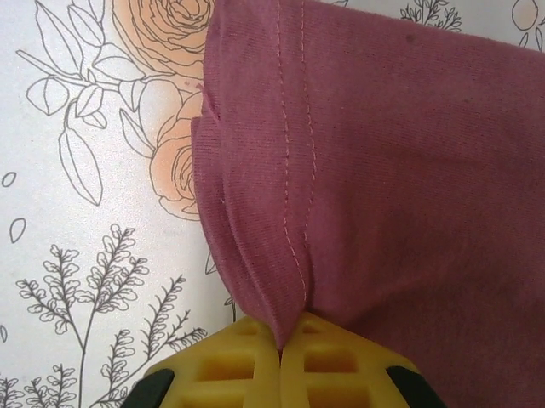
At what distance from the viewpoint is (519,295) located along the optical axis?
0.10 m

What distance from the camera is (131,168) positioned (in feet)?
0.28

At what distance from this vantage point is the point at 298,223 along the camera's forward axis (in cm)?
8.5

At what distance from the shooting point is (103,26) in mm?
81

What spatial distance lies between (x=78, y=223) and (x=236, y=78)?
2.19 inches

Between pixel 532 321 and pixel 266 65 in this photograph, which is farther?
pixel 532 321

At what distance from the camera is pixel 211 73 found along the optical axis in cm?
8.3

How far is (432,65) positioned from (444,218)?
4.1 centimetres

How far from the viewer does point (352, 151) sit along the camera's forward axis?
0.09 meters

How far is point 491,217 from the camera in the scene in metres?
0.09

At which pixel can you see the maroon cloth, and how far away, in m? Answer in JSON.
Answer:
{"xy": [384, 170], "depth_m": 0.087}

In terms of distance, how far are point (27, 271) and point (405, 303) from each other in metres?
0.10

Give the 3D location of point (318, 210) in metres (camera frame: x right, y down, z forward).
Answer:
(0.011, 0.002, 0.086)

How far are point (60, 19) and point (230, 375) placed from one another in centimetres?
9.3

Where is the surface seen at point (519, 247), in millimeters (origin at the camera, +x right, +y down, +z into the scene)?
(71, 13, 95)

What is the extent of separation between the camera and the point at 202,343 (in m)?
0.07
